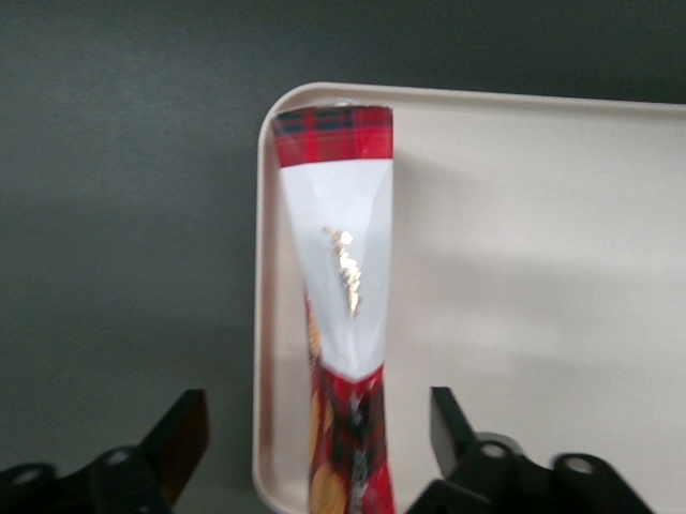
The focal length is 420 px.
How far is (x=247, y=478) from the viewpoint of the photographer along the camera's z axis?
0.894ft

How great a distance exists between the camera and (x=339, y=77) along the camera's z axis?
0.749 ft

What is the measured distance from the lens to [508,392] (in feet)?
0.85

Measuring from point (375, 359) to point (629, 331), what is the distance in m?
0.20

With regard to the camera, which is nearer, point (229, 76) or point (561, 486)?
point (561, 486)

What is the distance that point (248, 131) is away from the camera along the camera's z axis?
0.763ft

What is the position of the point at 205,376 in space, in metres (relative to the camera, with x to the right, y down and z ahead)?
(-0.088, 0.071, 0.259)

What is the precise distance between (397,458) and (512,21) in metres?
0.27

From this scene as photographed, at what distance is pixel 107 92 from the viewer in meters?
0.23

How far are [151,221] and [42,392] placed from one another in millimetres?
133

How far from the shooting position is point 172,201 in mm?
239

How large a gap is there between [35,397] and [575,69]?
1.235ft

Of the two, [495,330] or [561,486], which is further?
[495,330]

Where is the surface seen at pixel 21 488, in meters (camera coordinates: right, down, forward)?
(-0.073, 0.051, 0.094)

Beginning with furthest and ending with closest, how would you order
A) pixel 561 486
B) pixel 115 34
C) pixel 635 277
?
pixel 635 277, pixel 115 34, pixel 561 486

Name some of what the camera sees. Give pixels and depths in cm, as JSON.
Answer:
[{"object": "red cookie box", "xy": [336, 268], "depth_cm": 13.6}, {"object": "pale cream tray", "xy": [537, 268], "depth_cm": 24.7}]

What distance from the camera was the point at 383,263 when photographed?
14.0cm

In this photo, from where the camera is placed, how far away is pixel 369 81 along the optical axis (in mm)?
229
